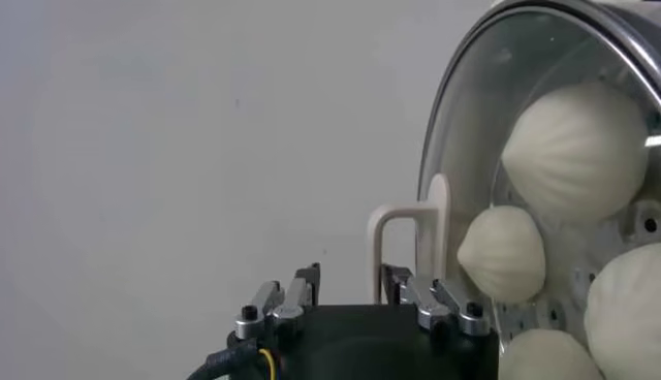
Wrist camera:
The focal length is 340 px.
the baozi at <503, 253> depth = 10.0 inches
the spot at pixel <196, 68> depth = 20.7 inches
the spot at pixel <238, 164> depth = 20.5 inches
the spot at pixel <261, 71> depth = 20.4 inches
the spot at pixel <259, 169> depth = 20.4 inches
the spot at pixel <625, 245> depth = 7.2 inches
